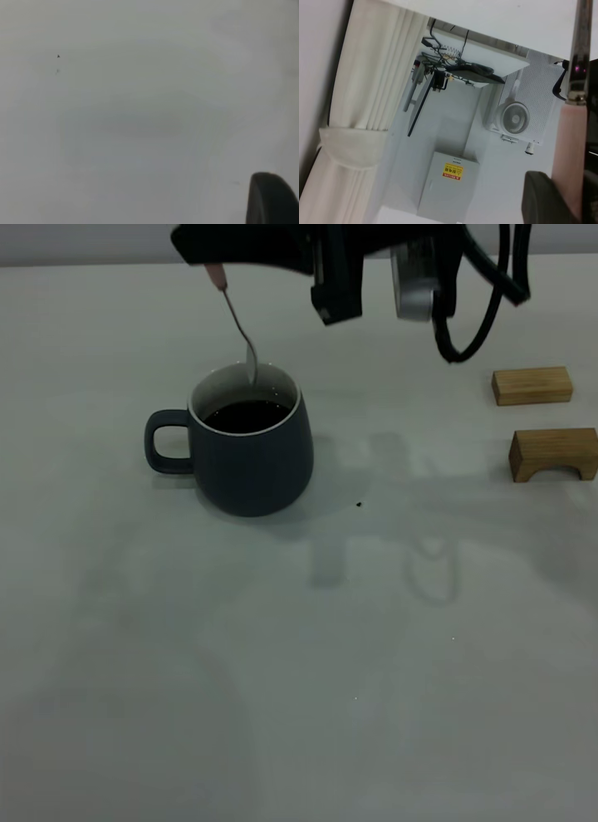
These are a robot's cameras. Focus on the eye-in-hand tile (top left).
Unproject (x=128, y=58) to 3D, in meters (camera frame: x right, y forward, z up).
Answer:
(-0.027, 0.547, 0.068)

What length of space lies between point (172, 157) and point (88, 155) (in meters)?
0.095

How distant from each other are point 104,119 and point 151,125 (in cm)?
5.6

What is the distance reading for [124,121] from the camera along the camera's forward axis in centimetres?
51.1

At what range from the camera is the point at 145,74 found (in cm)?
53.7

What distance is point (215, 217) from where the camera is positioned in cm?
46.3

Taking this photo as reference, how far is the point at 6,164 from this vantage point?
49.3 centimetres

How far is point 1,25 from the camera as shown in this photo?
1.880 ft

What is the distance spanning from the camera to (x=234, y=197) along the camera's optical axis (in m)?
0.472

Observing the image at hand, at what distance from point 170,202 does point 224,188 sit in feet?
0.201

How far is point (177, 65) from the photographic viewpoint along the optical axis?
0.541 m

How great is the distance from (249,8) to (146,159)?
247mm

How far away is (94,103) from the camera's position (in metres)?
0.522

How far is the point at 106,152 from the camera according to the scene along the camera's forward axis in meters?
0.496

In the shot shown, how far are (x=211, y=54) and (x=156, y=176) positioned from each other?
17.2 centimetres

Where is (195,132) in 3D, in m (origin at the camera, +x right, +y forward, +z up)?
(0.053, 0.503, -0.024)

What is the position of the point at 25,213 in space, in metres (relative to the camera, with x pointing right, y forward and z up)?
(-0.133, 0.469, -0.110)

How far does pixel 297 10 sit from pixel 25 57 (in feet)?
1.165
